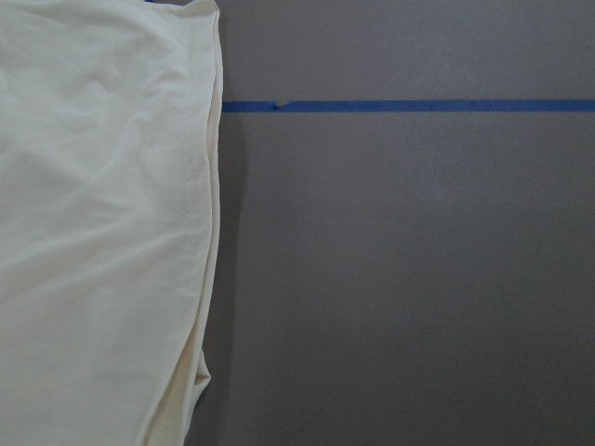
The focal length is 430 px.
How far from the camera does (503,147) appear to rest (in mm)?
300

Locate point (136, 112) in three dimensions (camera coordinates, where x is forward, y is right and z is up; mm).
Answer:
(343, -130, 87)

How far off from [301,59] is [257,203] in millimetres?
129

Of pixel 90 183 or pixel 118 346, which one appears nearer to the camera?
pixel 118 346

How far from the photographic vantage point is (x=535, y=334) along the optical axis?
0.257 meters

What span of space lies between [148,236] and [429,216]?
19.6 cm

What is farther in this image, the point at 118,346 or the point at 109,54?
the point at 109,54

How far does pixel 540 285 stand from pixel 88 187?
0.321m

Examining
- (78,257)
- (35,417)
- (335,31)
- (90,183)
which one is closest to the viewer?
(35,417)

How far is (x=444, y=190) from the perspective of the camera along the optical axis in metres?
0.294

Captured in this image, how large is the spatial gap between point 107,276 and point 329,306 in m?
0.154

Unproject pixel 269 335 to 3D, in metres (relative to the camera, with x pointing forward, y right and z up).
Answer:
(0.272, -0.019, -0.073)

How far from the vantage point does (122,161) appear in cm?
33.1

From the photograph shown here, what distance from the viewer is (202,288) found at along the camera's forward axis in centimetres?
28.6

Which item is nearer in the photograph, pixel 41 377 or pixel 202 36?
pixel 41 377

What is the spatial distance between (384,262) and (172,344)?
5.76 inches

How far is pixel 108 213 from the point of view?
31.5 centimetres

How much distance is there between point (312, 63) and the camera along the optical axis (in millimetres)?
343

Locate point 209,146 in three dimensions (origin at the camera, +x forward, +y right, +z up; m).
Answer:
(0.319, -0.066, 0.056)

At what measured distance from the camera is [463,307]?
0.267 meters

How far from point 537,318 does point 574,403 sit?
49mm

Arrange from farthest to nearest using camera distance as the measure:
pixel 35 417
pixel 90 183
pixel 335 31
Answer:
pixel 335 31
pixel 90 183
pixel 35 417

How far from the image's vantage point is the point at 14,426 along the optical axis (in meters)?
0.267
